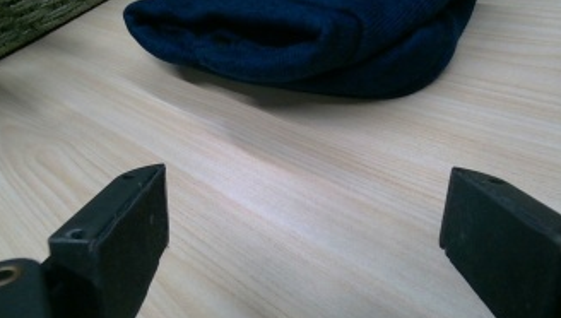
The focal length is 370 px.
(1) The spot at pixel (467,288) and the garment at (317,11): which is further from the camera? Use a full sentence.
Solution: In terms of distance to the camera, between the spot at pixel (467,288) and the garment at (317,11) the larger belongs to the garment at (317,11).
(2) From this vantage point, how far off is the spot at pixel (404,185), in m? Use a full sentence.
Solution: The depth of the spot at pixel (404,185) is 0.155 meters.
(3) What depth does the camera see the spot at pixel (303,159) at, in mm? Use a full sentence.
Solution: The spot at pixel (303,159) appears at a camera distance of 174 millimeters.
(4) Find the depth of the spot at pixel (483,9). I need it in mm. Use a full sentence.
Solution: The camera sees the spot at pixel (483,9) at a depth of 233 millimeters.
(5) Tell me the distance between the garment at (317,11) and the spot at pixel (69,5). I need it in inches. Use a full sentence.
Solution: The garment at (317,11) and the spot at pixel (69,5) sit about 11.5 inches from each other.
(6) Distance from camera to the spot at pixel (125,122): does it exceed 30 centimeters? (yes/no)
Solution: no
